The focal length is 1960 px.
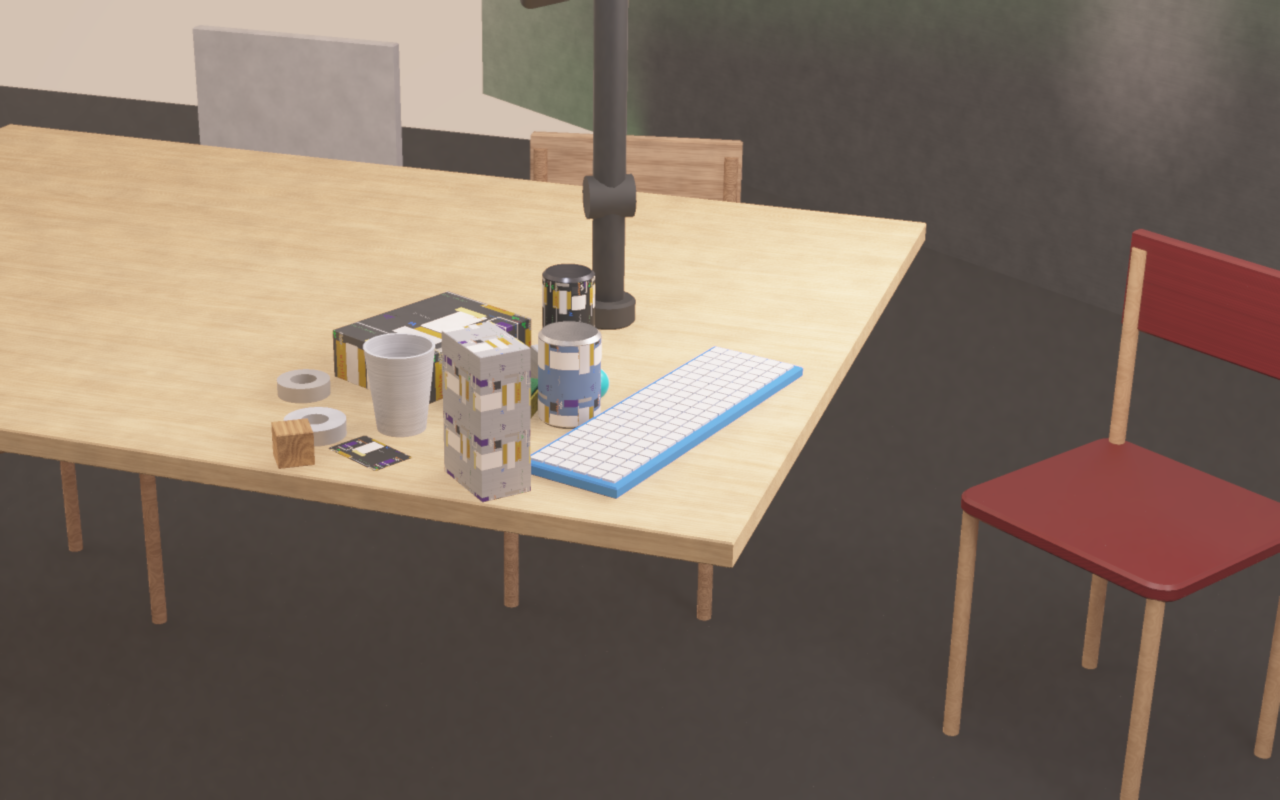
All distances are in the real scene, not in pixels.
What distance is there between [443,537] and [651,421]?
6.254ft

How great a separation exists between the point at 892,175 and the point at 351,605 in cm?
280.4

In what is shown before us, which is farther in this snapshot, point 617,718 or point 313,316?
point 617,718

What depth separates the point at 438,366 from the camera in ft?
7.702

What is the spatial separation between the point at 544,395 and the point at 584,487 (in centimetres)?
18.8

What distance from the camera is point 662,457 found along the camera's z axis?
86.18 inches

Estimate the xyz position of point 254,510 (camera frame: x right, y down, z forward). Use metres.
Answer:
(-0.831, 0.238, 4.216)

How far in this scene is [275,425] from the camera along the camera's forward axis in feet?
7.164

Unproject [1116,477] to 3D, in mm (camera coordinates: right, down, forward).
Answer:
(817, 133, 3353)

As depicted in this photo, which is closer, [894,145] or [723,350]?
[723,350]

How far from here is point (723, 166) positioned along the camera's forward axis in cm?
386.0

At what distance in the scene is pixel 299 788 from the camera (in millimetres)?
3251

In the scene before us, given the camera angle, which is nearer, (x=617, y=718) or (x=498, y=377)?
(x=498, y=377)

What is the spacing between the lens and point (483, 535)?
4126mm

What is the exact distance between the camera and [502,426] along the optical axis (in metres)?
2.084

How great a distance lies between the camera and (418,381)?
2235 millimetres

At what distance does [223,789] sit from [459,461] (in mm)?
1344
